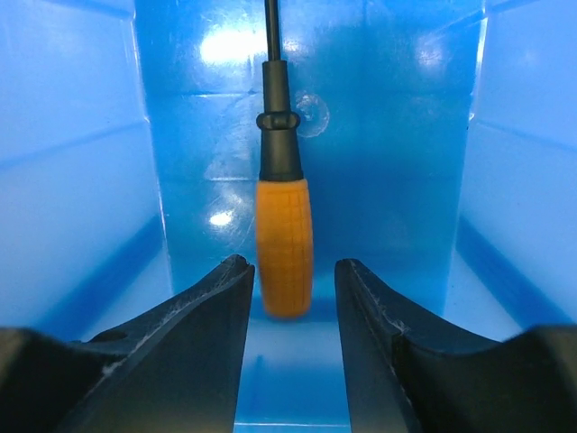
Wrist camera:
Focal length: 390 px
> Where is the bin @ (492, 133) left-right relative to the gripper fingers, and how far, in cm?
Right 7.1 cm
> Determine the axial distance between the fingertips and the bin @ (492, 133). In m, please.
0.028 m
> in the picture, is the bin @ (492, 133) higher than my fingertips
Yes
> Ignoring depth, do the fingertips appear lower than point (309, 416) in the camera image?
No
